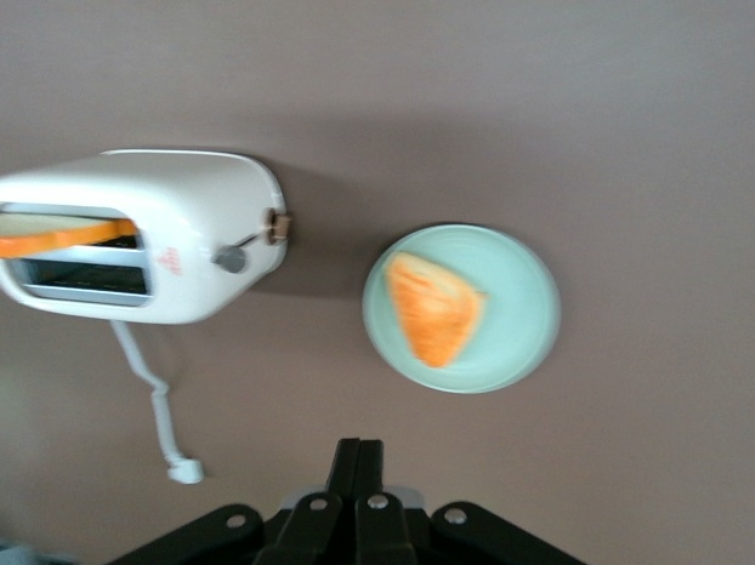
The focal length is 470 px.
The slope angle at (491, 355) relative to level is 5°.
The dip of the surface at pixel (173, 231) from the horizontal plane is 7°.
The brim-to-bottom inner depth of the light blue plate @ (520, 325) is 10 mm.
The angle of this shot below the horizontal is 65°.
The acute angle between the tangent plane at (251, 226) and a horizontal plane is 90°.
